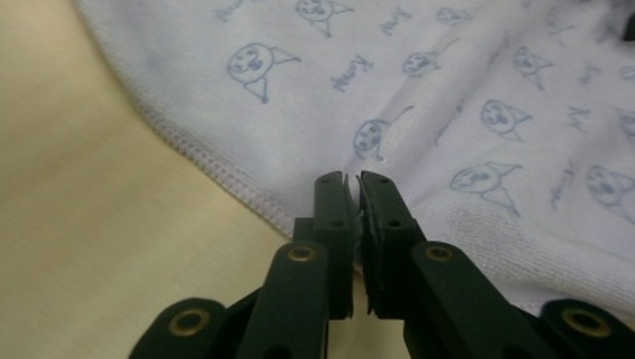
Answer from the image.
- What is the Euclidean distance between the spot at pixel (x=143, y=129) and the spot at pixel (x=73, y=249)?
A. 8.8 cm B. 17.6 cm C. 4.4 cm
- C
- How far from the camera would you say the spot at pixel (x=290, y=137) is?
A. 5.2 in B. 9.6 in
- A
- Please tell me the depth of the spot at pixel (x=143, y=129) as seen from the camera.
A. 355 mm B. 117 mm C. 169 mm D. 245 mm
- B
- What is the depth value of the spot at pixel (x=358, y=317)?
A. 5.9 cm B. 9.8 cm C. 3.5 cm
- B
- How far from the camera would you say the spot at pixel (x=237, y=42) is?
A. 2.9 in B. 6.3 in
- B
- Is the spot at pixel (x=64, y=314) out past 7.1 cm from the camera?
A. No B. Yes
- B
